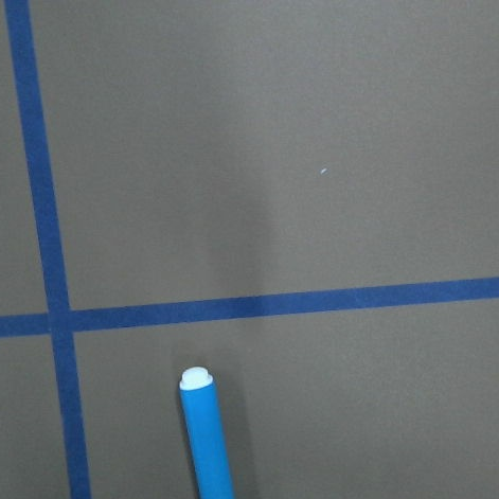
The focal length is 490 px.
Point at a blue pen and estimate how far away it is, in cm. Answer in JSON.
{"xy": [197, 386], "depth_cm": 21.3}
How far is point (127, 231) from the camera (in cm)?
22.3
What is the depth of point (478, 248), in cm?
22.9
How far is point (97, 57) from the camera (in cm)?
21.6
